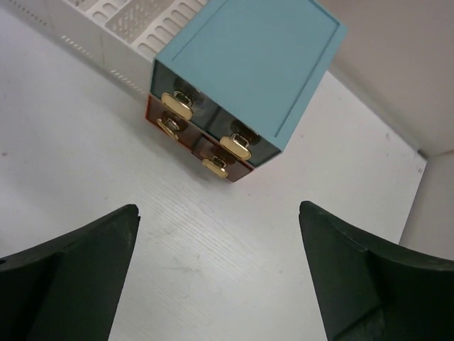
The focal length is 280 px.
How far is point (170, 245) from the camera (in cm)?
37.5
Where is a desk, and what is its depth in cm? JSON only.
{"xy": [86, 141], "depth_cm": 37.3}
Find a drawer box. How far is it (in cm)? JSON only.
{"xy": [248, 64], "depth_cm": 31.6}
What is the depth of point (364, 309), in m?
0.08
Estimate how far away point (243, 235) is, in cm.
41.3
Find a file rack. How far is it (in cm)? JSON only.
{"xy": [135, 20], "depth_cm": 40.2}
